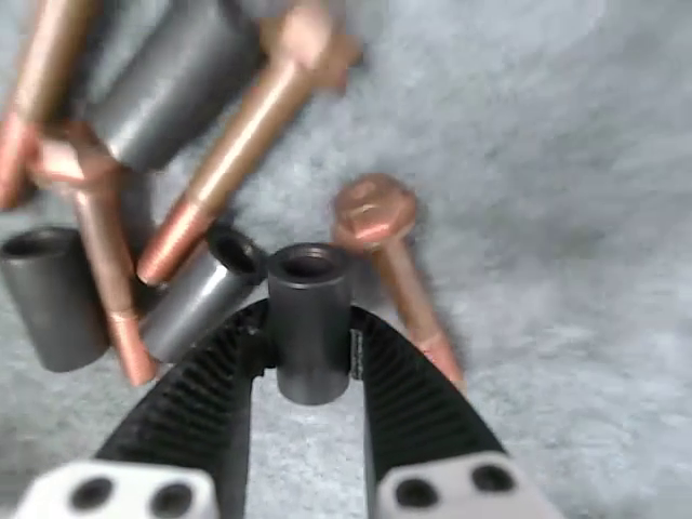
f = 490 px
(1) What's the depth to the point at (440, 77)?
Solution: 10.0 cm.
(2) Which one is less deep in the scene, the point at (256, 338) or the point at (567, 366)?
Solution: The point at (256, 338).
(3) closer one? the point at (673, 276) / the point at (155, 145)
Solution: The point at (155, 145).
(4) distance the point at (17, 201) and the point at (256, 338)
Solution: 6.6 cm.
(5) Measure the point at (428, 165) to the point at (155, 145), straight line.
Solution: 5.9 cm.
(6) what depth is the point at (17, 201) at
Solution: 11.7 cm.
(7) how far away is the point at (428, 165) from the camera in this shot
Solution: 11.0 cm.
